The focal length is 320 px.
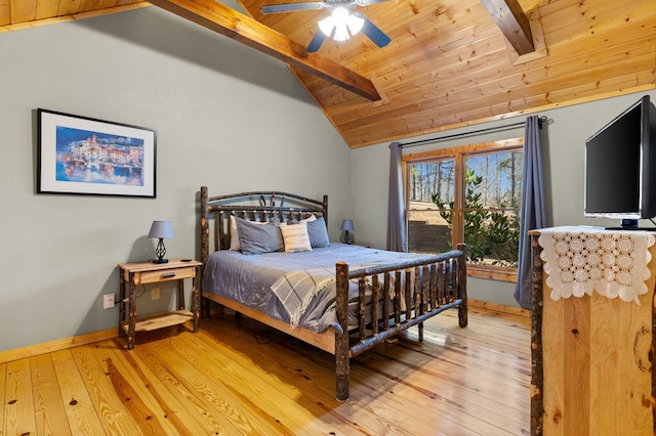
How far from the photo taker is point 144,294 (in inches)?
124

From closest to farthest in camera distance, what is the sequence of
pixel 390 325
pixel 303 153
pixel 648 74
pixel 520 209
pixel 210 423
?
pixel 210 423
pixel 390 325
pixel 648 74
pixel 520 209
pixel 303 153

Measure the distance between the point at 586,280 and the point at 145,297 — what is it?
3456 millimetres

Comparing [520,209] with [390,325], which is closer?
[390,325]

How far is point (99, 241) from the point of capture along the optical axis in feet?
9.45

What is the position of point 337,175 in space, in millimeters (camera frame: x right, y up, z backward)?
(158, 689, -5160)

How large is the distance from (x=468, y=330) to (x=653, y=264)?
225cm

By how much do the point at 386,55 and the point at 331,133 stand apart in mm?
1603

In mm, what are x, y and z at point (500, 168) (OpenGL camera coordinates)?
(2143, 617, -3953)

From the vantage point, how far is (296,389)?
211 centimetres

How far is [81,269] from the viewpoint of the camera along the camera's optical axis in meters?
2.79

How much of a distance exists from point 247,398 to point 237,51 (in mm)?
3735

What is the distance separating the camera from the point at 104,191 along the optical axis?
9.49 feet

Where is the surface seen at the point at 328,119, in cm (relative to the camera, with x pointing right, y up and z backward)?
(1, 156, -502)

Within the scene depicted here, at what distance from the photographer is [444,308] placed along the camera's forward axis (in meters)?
2.87

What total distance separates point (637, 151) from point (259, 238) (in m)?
2.99

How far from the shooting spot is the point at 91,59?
2846 mm

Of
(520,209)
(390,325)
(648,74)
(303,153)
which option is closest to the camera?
(390,325)

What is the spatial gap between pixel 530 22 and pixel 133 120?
378 centimetres

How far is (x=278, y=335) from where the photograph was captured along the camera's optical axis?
306 centimetres

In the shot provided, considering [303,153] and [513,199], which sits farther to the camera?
[303,153]

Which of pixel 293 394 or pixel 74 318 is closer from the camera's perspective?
pixel 293 394

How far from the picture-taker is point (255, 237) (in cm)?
345
